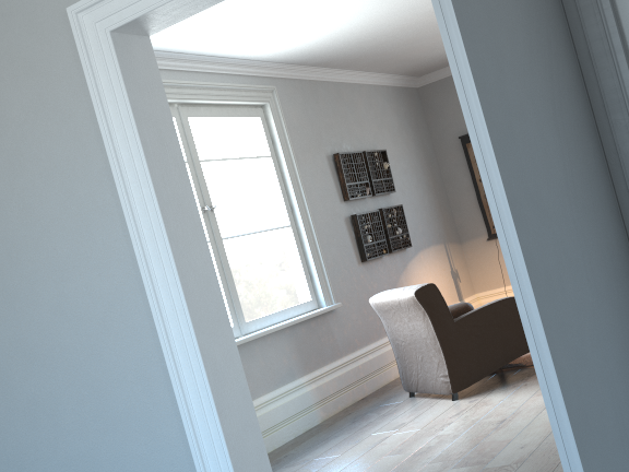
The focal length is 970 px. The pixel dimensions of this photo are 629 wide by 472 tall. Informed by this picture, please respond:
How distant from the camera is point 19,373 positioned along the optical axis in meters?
3.74

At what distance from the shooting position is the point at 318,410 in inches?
276

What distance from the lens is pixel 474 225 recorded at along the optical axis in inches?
408

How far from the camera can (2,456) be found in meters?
3.84

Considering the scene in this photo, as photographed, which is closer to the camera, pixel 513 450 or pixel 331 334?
pixel 513 450

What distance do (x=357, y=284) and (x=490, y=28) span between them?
19.8 feet

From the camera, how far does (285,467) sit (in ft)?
18.7

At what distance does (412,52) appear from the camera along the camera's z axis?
29.4 feet

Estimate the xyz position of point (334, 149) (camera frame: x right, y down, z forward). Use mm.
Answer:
(173, -747, 8418)

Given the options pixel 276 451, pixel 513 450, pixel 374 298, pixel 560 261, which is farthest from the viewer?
pixel 374 298

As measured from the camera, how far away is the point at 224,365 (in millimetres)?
3407

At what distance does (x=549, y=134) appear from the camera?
2.32m

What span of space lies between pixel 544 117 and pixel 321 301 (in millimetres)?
5325

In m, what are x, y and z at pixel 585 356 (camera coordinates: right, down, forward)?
(0.60, 0.27, 2.16)

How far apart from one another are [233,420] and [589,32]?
5.68ft

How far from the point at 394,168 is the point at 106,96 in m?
6.25

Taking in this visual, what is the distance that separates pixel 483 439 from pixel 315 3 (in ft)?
9.89

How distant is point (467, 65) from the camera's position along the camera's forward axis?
6.65 feet

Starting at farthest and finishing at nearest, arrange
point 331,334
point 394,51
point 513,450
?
1. point 394,51
2. point 331,334
3. point 513,450

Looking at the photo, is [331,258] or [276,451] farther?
[331,258]

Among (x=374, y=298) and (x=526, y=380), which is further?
(x=374, y=298)

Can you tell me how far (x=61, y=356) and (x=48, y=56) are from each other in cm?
111

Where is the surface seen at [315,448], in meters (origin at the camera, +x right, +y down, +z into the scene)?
(0.00, 1.34, 6.04)
